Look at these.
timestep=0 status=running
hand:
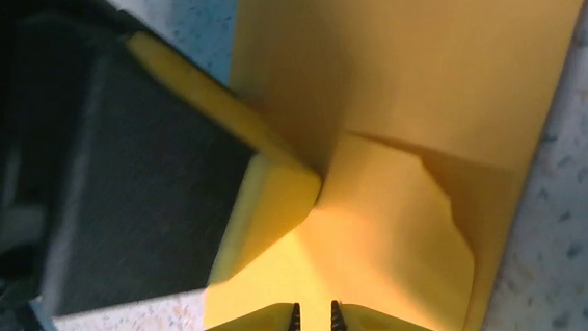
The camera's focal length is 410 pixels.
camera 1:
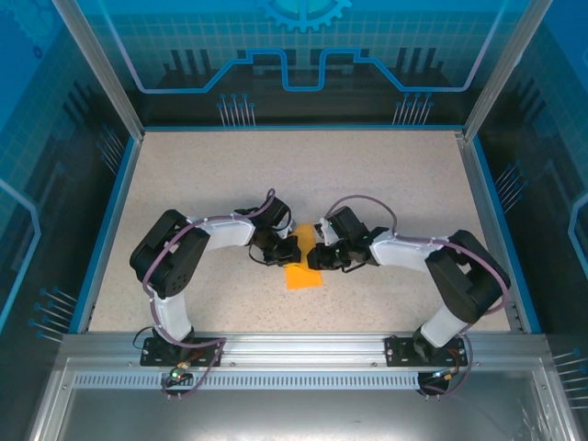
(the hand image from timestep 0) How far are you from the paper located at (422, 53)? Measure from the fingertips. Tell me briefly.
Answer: The gap from the gripper tips to the paper located at (422, 53) is around 6.8 cm.
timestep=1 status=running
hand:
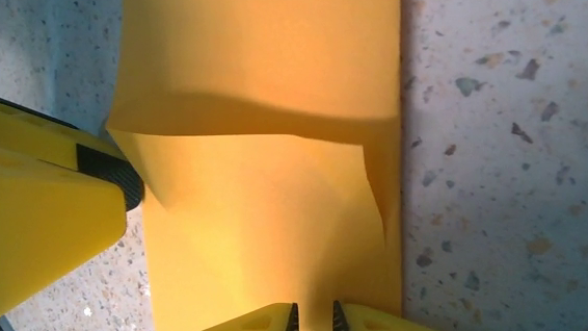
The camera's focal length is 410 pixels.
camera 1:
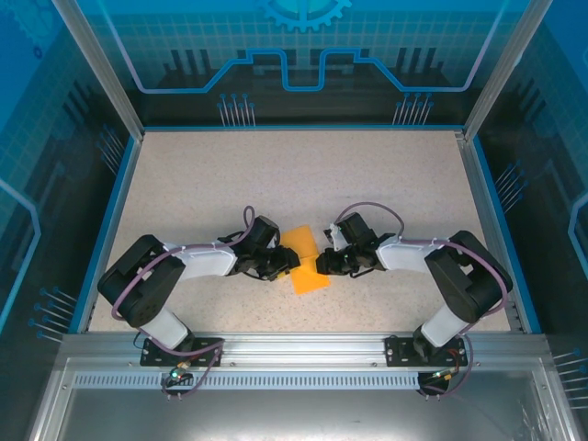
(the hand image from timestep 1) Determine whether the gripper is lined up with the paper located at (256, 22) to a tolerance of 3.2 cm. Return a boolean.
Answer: False
